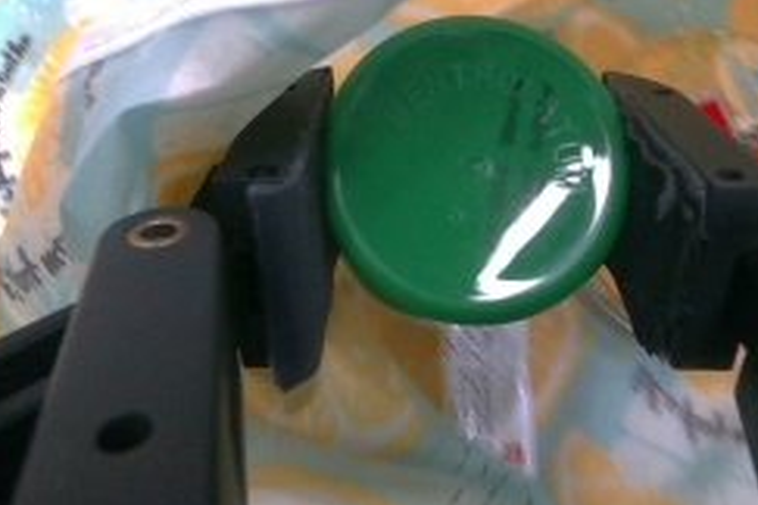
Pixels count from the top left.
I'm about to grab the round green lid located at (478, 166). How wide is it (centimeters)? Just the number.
3.7
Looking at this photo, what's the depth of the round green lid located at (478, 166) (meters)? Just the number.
0.080
